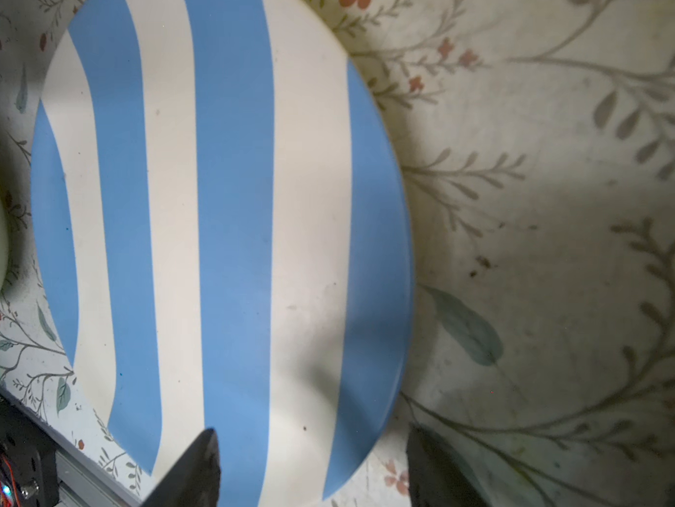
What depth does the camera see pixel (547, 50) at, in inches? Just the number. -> 3.1
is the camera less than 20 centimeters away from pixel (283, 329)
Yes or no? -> yes
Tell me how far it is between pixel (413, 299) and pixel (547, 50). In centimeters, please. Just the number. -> 6.2
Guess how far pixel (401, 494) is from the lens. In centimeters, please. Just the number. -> 11.0
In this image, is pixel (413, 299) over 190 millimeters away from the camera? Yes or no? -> no
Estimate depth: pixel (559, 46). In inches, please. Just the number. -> 3.1
